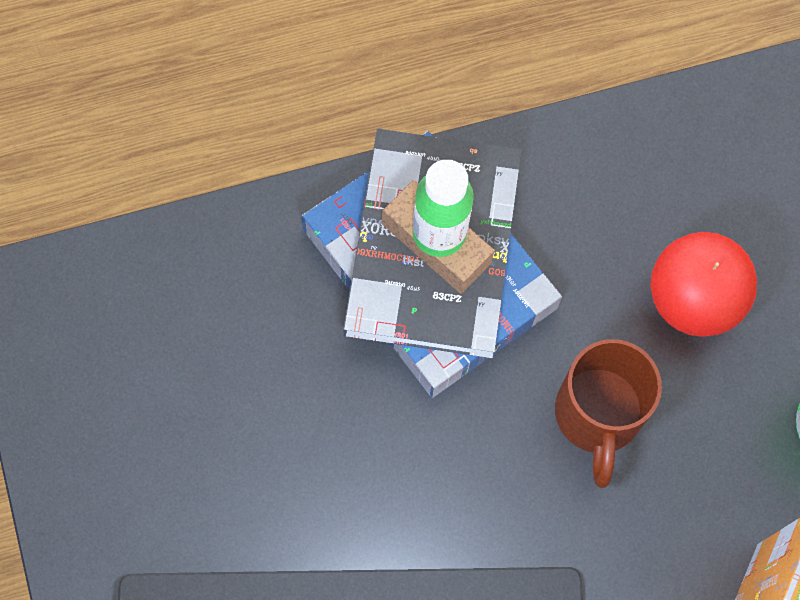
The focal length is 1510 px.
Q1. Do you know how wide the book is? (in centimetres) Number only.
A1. 11.9

